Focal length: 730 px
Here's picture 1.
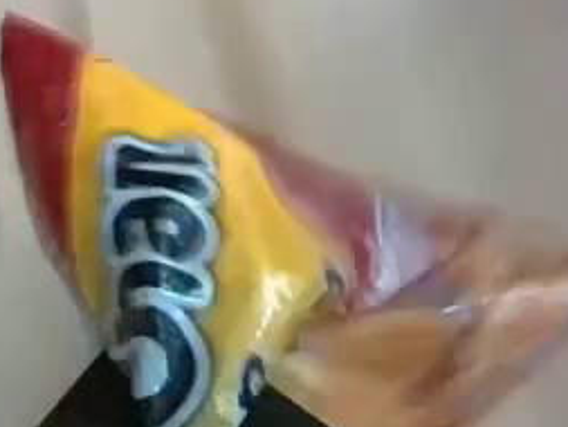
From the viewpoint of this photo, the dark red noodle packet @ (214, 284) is 8 centimeters away.
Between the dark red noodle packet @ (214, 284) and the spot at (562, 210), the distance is 14 centimeters.
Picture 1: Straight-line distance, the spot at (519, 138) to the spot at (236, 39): 8 centimeters.
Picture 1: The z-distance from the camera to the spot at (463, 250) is 15 centimeters.
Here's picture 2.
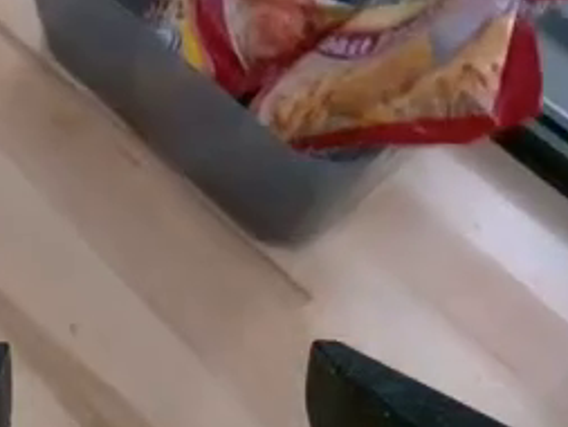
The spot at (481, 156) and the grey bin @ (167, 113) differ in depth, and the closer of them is the grey bin @ (167, 113).
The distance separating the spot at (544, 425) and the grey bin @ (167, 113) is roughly 20 centimeters.
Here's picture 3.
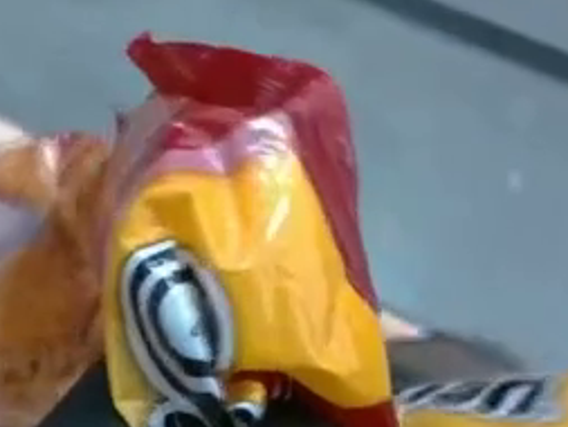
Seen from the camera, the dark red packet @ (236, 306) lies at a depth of 8 centimeters.
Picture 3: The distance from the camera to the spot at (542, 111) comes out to 147 centimeters.
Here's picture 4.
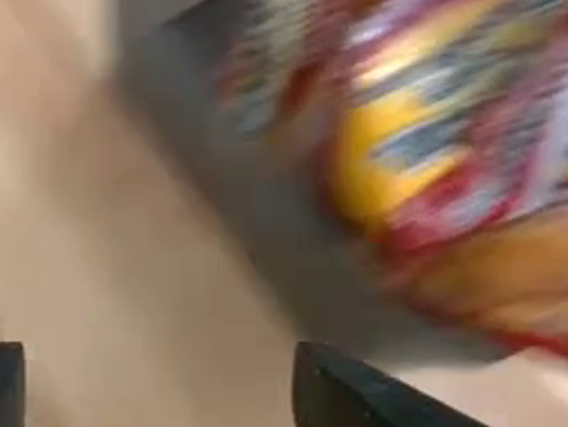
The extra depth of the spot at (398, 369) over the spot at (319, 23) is 4 centimeters.
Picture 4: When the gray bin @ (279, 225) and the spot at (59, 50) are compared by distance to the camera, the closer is the gray bin @ (279, 225).
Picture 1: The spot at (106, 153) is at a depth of 9 centimeters.
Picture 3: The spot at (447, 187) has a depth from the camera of 135 centimeters.
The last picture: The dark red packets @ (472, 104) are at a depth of 24 centimeters.
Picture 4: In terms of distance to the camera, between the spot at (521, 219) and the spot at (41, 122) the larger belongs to the spot at (41, 122).
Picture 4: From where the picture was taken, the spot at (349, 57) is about 25 centimeters away.
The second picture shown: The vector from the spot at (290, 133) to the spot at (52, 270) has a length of 12 centimeters.
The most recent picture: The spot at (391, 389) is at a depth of 9 centimeters.
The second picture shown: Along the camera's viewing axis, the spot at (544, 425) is 32 centimeters out.
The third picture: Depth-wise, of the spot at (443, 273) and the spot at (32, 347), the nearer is the spot at (32, 347).
